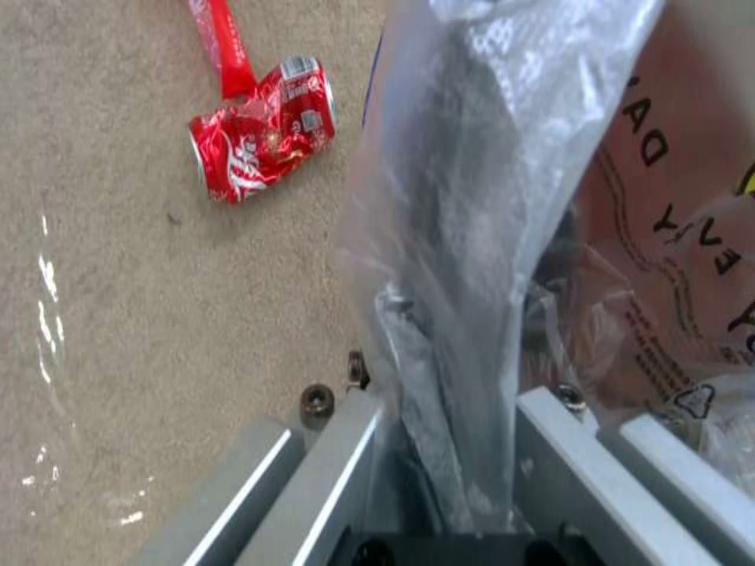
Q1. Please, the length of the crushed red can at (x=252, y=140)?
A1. It's about 12.9 cm long.

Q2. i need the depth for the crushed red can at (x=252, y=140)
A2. About 34.4 cm.

